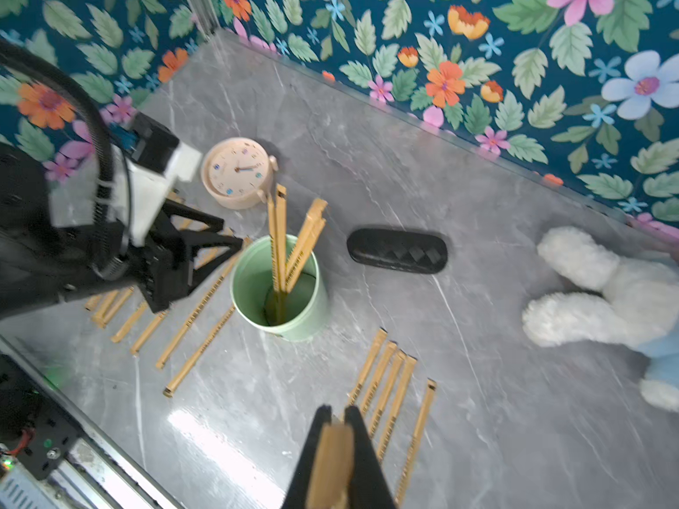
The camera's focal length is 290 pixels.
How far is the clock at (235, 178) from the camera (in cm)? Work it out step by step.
Physical span ≈ 13.5 cm
Opposite edges: (227, 207), (248, 138)
Span in the image = √((248 − 227)² + (207 − 138)²) = 72 px
Depth = focal length × physical span / span in the image = 290 × 13.5 / 72 = 54.4 cm
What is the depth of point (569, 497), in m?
0.387
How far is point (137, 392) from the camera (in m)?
0.456
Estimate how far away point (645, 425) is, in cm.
41.0
